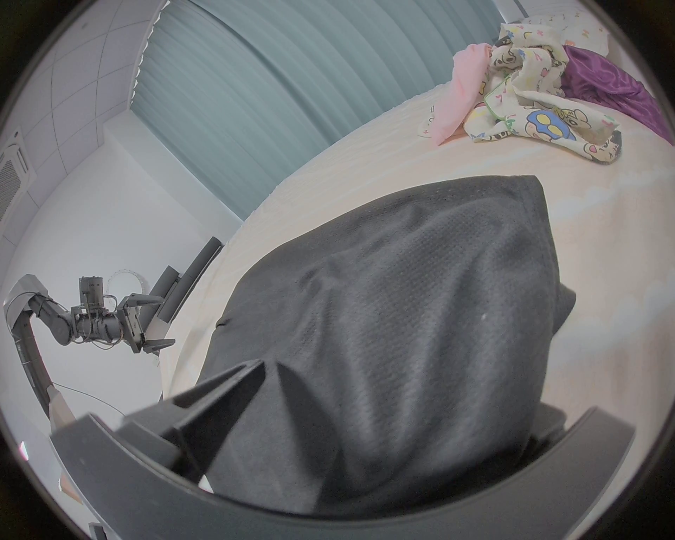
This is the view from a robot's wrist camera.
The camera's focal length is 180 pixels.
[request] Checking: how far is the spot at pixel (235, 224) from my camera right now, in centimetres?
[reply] approx. 230.1 centimetres
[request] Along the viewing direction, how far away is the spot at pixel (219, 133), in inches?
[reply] approx. 54.0 inches
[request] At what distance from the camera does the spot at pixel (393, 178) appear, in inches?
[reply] approx. 8.0 inches
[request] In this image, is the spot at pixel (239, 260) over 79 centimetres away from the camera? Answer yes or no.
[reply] no
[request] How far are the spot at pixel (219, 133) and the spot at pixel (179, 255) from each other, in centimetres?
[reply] approx. 146.5 centimetres
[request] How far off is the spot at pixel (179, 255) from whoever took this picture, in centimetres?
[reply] approx. 176.9 centimetres
